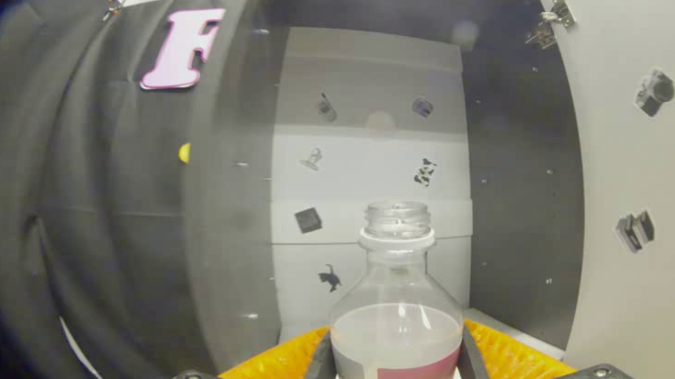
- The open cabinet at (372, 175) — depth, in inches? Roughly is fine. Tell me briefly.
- The depth at the open cabinet at (372, 175) is 20 inches.
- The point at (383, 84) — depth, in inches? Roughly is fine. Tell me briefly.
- The depth at the point at (383, 84) is 21 inches.
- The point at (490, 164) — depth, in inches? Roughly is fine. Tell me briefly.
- The depth at the point at (490, 164) is 18 inches.
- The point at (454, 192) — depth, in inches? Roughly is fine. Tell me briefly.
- The depth at the point at (454, 192) is 21 inches.
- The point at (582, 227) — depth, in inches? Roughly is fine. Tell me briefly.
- The depth at the point at (582, 227) is 10 inches.
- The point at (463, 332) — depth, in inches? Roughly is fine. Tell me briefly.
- The depth at the point at (463, 332) is 4 inches.
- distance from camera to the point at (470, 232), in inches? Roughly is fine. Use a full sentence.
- The estimated depth of the point at (470, 232) from the camera is 21 inches.
